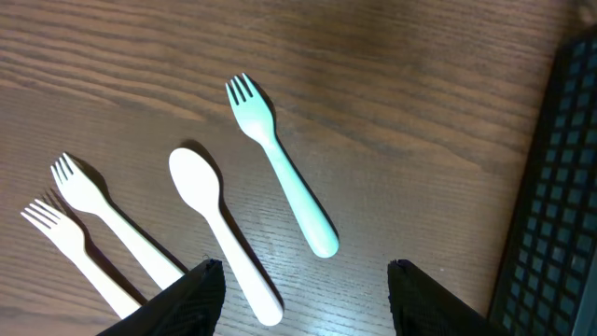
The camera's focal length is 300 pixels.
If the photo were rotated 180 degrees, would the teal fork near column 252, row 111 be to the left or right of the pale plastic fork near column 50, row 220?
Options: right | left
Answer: left
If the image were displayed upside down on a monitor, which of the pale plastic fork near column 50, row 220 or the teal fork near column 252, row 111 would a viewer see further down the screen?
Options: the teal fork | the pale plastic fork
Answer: the teal fork
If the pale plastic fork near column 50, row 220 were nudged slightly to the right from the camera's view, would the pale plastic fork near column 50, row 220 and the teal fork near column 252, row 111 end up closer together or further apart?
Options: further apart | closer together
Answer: closer together
